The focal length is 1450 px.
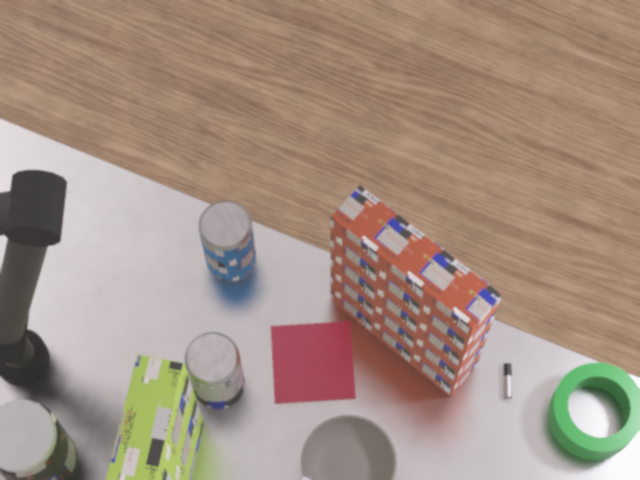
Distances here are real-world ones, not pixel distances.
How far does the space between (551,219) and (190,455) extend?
1.19 m

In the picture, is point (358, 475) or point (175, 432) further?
point (358, 475)

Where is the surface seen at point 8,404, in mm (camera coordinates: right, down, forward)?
(-358, 189, 1665)

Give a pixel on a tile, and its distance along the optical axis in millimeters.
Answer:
(312, 362), 1833 millimeters

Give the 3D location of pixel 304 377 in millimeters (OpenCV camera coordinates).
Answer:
(-20, 173, 1826)

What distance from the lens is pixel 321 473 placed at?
1.78 metres

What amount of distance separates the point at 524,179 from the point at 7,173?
1.15 metres

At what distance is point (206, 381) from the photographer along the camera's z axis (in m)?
1.70

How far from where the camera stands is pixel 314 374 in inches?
71.95

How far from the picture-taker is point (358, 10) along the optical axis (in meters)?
2.89

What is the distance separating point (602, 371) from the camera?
1.78 metres

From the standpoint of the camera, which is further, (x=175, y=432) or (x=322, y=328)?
(x=322, y=328)

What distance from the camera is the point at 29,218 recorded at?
1.32 m

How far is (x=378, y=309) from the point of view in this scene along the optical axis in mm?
1744

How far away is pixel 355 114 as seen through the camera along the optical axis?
110.39 inches

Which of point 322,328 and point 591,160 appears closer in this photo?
point 322,328

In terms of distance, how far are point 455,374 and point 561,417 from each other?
0.15 metres

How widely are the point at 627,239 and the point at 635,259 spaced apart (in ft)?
0.14

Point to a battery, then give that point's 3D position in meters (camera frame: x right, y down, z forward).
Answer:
(507, 380), at (0.235, 0.176, 1.815)
